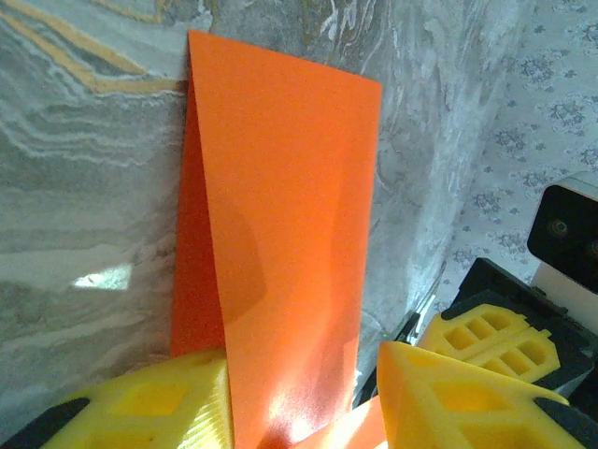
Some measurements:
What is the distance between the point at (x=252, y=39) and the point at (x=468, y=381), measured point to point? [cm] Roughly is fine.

8 cm

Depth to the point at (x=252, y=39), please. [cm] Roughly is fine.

8 cm

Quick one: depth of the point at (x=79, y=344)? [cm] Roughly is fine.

7 cm

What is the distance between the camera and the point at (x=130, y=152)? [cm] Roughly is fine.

6 cm

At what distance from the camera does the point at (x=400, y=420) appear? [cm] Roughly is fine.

7 cm

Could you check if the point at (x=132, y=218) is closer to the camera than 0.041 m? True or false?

false

